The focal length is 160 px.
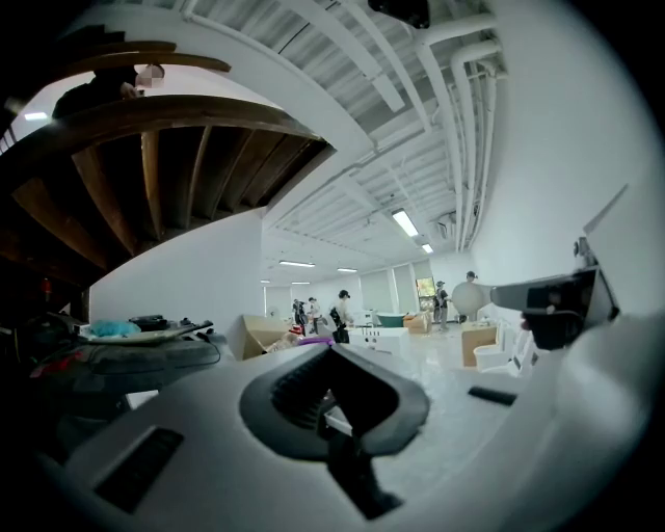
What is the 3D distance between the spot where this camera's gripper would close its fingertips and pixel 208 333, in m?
0.660

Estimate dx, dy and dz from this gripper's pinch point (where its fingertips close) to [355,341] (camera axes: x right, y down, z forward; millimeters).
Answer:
(597, 1704, 3290)

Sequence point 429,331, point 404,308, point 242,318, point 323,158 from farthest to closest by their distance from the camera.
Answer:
point 404,308 > point 429,331 > point 242,318 > point 323,158

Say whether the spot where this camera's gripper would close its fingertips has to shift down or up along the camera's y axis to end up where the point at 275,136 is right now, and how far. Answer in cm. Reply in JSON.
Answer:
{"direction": "up", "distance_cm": 89.5}

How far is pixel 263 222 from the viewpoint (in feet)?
6.920

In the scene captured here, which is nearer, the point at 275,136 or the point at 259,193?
the point at 275,136

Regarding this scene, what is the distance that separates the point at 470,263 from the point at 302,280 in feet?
19.210

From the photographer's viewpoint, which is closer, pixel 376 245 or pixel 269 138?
pixel 269 138

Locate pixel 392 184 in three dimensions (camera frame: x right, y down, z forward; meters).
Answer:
(0.848, -1.106, 1.905)

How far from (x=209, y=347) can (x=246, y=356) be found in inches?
45.04

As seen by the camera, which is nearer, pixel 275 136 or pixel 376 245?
pixel 275 136

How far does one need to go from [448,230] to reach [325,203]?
2.724m

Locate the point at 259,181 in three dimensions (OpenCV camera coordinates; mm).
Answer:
(-696, -836, 1363)

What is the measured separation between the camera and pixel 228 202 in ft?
4.505

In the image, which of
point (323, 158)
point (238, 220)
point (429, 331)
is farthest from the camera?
point (429, 331)

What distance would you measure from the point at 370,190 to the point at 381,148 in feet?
2.833

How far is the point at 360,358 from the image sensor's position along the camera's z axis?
8.4 cm

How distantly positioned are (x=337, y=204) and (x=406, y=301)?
15.968ft

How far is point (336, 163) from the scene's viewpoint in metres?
1.252

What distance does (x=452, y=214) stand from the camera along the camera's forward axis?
8.348ft

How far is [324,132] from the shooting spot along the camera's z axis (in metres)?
0.932

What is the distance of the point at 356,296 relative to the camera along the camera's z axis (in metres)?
6.614

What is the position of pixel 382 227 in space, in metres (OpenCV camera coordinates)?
(1.129, -0.825, 3.184)

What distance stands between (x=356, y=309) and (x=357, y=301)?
12.42 inches

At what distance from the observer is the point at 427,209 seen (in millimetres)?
2503

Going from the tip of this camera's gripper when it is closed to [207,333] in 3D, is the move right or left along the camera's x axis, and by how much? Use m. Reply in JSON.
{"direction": "left", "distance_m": 0.493}

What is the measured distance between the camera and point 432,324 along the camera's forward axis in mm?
4312
